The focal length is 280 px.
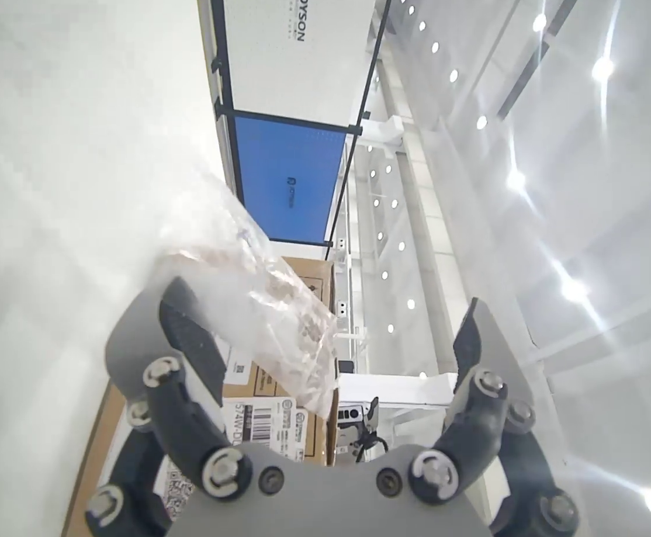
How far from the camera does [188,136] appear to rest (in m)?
0.30

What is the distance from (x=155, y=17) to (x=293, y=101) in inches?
88.91

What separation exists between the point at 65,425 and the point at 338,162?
104.66 inches

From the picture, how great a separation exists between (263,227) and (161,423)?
330.4cm

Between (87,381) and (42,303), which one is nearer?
(42,303)

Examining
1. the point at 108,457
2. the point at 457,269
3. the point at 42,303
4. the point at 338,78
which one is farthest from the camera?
the point at 457,269

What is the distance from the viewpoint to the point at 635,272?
152.78 inches

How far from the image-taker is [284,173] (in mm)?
2684

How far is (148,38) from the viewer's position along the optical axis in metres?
0.21

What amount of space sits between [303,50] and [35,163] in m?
2.29

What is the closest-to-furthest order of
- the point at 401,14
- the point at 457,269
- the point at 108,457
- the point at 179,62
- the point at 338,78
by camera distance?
the point at 108,457, the point at 179,62, the point at 338,78, the point at 457,269, the point at 401,14

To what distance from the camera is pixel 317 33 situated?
6.034 ft

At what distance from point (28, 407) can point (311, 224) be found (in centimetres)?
311.2

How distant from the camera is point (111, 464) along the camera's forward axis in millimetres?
168

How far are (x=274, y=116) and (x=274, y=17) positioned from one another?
0.64 metres

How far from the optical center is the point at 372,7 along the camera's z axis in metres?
1.72

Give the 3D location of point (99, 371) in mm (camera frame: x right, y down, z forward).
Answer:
(-159, 72, 188)

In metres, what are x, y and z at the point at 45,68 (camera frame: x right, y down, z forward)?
(-0.137, -0.098, 0.129)

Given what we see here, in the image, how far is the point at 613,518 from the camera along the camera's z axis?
3.24 meters

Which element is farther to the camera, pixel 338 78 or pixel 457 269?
pixel 457 269

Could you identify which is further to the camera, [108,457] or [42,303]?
[108,457]

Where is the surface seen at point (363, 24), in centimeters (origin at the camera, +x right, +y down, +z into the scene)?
(23.5, -156.4, 179.0)

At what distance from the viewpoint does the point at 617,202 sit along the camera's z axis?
13.972 feet
